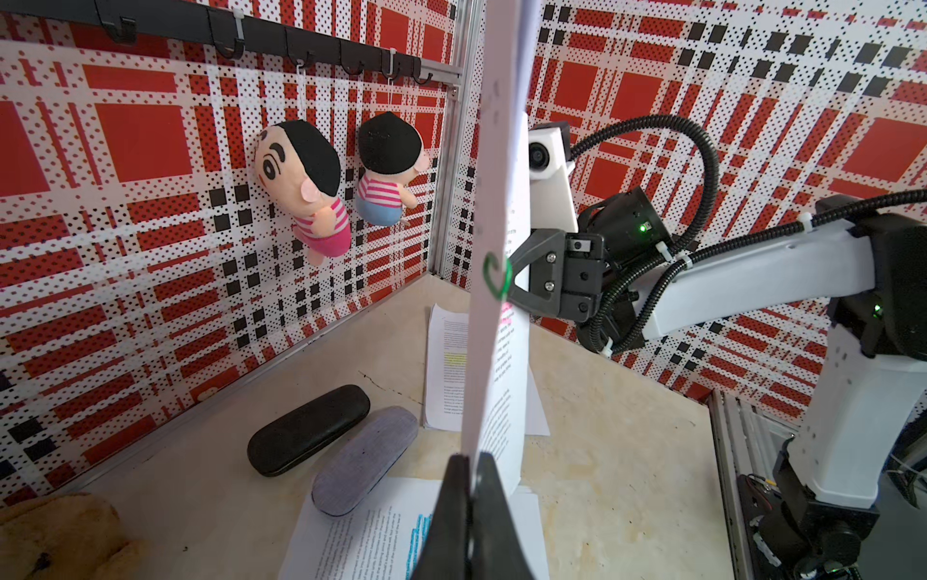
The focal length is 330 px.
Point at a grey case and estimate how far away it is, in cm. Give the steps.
Pixel: (372, 452)
Edges: (345, 444), (382, 476)
Span in the image = sqrt((382 - 345)**2 + (476 - 444)**2) = 49 px
Physical span ~ 6.2 cm
Distance = focal length * physical span / span in the image = 330 * 6.2 / 49 = 41.8 cm
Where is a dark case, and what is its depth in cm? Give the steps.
Pixel: (294, 438)
Edges: (296, 409), (320, 449)
Span in the image = sqrt((320 - 296)**2 + (449 - 409)**2) = 47 px
Physical span ~ 6.3 cm
Distance = focal length * physical span / span in the image = 330 * 6.3 / 47 = 44.2 cm
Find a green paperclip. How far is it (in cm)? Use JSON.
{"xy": [500, 293], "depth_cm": 6.7}
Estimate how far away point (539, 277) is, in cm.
26.0
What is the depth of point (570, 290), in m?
0.271
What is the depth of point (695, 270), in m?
0.312
